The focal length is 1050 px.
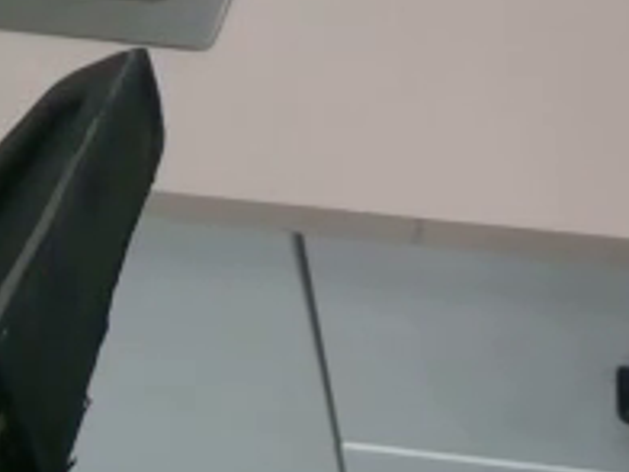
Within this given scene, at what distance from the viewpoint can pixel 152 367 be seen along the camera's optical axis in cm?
48.2

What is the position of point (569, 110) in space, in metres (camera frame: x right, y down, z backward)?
(0.088, -0.042, -0.348)

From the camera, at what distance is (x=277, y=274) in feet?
1.27

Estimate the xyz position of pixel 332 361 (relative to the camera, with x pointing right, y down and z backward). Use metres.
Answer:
(0.009, 0.052, -0.449)

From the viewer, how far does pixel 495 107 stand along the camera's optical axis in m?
0.35

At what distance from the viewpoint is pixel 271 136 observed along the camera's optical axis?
13.94 inches

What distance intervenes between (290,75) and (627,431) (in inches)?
9.21

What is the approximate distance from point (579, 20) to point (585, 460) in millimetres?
235

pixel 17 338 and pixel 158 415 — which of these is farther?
pixel 158 415

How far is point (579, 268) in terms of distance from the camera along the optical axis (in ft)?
1.16

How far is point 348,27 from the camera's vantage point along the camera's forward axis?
1.248 ft

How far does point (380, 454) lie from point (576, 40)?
0.841ft

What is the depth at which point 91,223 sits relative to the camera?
11.0 cm

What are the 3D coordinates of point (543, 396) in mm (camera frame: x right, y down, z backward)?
(100, 70, -452)

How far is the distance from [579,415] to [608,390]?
31 millimetres

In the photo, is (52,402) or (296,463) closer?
(52,402)

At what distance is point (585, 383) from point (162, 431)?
8.87 inches

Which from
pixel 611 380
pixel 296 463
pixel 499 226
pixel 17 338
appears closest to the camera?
pixel 17 338

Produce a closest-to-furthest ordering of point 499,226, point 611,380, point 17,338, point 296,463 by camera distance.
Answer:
point 17,338
point 499,226
point 611,380
point 296,463

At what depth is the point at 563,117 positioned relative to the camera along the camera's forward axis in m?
0.35

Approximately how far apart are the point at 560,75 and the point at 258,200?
114 mm

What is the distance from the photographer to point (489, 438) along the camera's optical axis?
0.50 metres

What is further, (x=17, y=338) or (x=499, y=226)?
(x=499, y=226)
